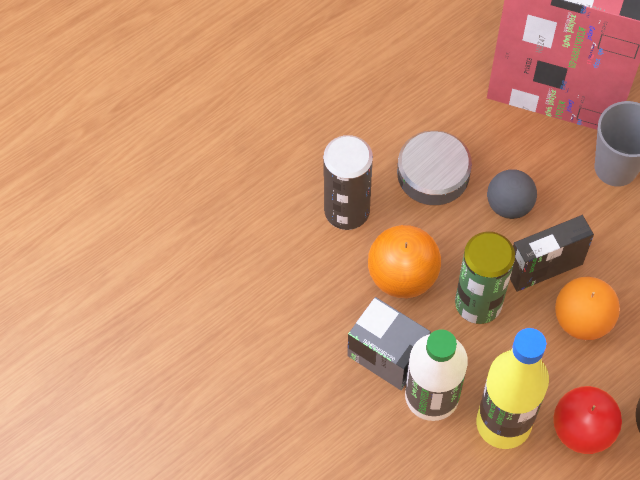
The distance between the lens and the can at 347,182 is 5.2 ft.
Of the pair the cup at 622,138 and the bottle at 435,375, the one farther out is the cup.
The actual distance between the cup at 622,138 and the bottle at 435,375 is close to 1.4 ft.
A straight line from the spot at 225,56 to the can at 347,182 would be 1.0 ft long.
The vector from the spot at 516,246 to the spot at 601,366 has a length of 0.5 ft.
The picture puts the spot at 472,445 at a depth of 5.1 ft.
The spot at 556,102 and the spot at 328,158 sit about 1.0 ft from each other.
